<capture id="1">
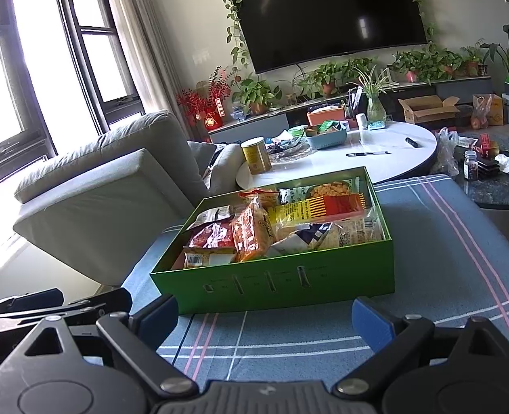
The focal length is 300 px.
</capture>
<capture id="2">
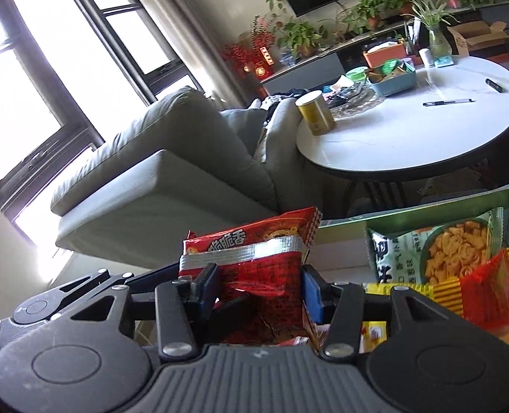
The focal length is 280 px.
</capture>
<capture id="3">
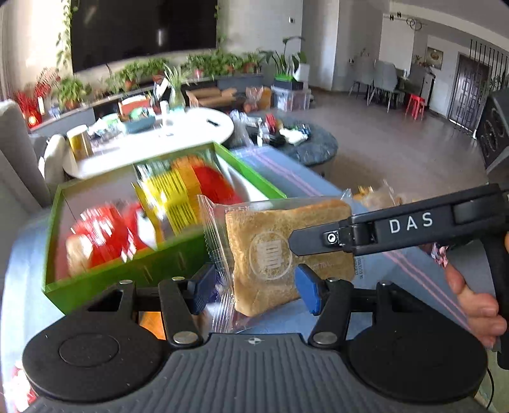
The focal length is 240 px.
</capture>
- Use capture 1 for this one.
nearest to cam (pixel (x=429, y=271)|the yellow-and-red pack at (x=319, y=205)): Pixel (x=429, y=271)
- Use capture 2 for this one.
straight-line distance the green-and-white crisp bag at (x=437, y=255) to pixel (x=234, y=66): 2.254m
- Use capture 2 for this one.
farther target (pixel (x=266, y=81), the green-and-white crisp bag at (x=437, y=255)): Pixel (x=266, y=81)
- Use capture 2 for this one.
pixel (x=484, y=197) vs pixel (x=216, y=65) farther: Pixel (x=216, y=65)
